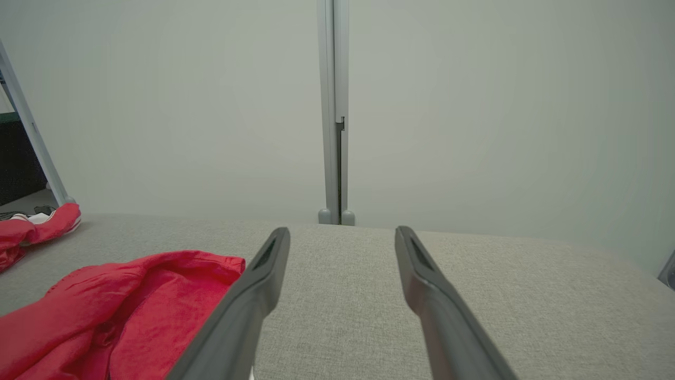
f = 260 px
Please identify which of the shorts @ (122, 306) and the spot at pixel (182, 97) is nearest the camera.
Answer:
the shorts @ (122, 306)
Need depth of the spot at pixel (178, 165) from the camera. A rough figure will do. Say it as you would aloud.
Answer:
eighty centimetres
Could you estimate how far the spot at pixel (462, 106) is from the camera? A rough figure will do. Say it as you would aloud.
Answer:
sixty centimetres
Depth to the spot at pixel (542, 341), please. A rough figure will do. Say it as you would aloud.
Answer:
twenty-two centimetres
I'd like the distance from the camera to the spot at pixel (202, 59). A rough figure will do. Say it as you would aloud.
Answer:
sixty-six centimetres
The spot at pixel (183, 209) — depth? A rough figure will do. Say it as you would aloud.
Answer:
eighty-six centimetres
